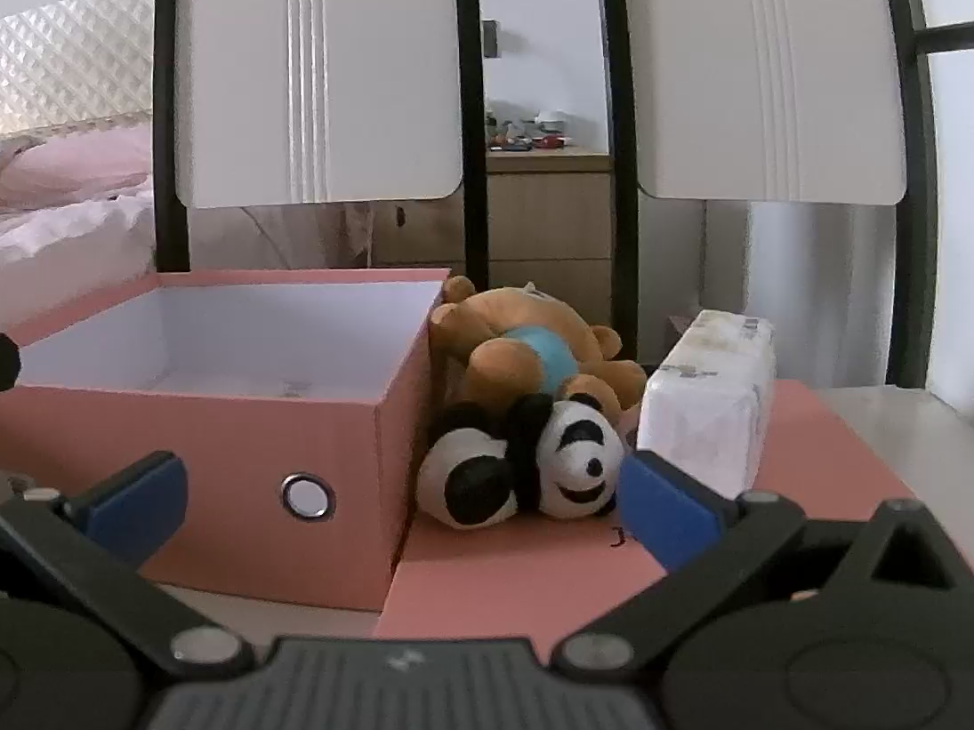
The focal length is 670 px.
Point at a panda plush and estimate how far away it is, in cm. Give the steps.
Position in the image: (551, 457)
Opposite edges: (419, 470), (623, 449)
Size in the image = √((623 - 419)² + (470 - 449)²) = 205 px
Physical size ≈ 10.1 cm
Depth = focal length × physical size / size in the image = 670 × 10.1 / 205 = 33.0 cm
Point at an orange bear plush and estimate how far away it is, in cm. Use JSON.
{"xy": [560, 353], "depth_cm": 41.2}
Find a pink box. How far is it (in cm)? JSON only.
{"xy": [269, 377], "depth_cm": 64.2}
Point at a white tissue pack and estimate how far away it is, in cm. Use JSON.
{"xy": [704, 417], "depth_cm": 27.3}
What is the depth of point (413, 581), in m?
0.287
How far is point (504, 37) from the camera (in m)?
1.358
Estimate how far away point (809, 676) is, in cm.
4.5
